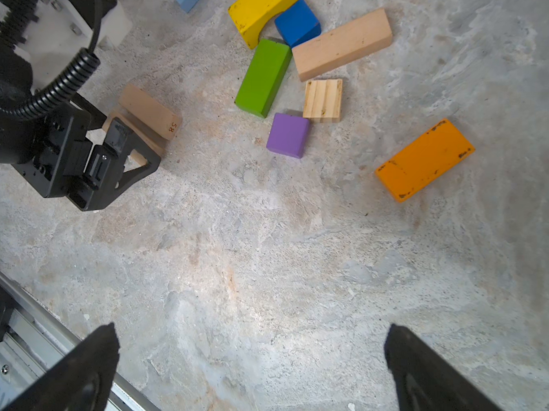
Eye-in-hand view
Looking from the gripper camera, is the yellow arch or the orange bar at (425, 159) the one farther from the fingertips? the yellow arch
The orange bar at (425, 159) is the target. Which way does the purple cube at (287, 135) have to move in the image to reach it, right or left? right
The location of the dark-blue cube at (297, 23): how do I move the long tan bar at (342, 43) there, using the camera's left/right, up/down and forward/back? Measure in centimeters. left by 3.4 cm, up by 2.3 cm, forward by 1.4 cm
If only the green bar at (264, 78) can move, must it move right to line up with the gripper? no
